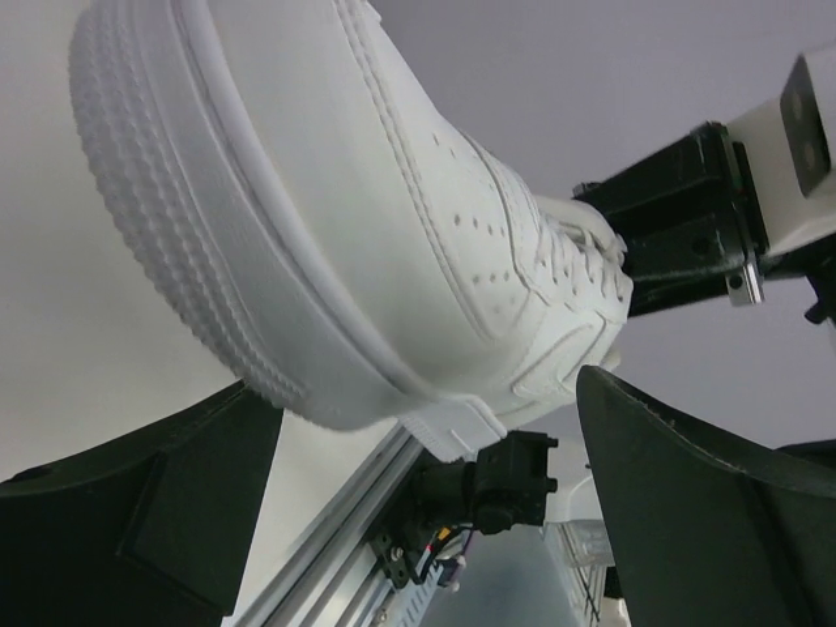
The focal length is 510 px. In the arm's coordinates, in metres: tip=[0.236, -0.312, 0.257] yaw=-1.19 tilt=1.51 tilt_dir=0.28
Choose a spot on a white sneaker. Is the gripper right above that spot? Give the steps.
White sneaker: at (372, 271)
Where the gripper would land: (33, 487)
Error right in the image ≈ -0.050 m (measured parallel to the ground, though from here the point appears right of the landing spot)
Error up in the image ≈ -0.001 m
Image right, in the arm's axes = (cos(yaw), sin(yaw)) = (cos(-1.19), sin(-1.19)) = (0.372, -0.928)
Image up, in the arm's axes = (-sin(yaw), cos(yaw)) = (0.928, 0.372)
Move = error right × image right + error up × image up = -0.050 × (0.372, -0.928) + (-0.001) × (0.928, 0.372) = (-0.020, 0.046) m
New position = tip + move = (0.236, -0.312) + (-0.020, 0.046) = (0.216, -0.266) m
Distance to move = √((-0.020)² + 0.046²) = 0.050 m
Lined up (within 0.02 m)? 0.050 ≥ 0.02, so no
